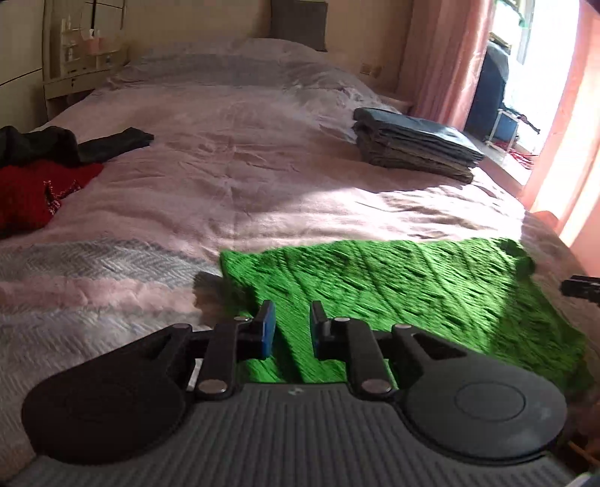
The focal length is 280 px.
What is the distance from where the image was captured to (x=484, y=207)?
1.593 ft

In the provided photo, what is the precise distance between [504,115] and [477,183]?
4.413ft

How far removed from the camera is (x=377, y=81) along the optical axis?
1.929m

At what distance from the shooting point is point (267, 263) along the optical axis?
0.274m

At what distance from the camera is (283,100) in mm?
944

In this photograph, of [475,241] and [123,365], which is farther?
[475,241]

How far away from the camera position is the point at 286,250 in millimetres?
288

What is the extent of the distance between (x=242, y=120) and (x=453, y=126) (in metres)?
1.323

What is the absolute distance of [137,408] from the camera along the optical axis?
47 mm

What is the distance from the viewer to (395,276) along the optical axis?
0.270m

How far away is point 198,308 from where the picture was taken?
0.711 feet

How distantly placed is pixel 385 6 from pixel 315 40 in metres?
0.670

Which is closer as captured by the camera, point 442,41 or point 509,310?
point 509,310

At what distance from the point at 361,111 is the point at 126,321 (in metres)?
0.704

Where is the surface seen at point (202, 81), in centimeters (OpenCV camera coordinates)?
(-42.4, -72.8, 109.3)

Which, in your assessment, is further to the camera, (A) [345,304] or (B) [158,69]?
(B) [158,69]

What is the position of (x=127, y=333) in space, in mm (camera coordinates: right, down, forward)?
(-123, 69, 172)

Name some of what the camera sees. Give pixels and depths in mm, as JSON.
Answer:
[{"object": "pink bedspread", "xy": [225, 157], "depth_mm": 510}, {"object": "bright green knitted garment", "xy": [393, 295], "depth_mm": 251}]
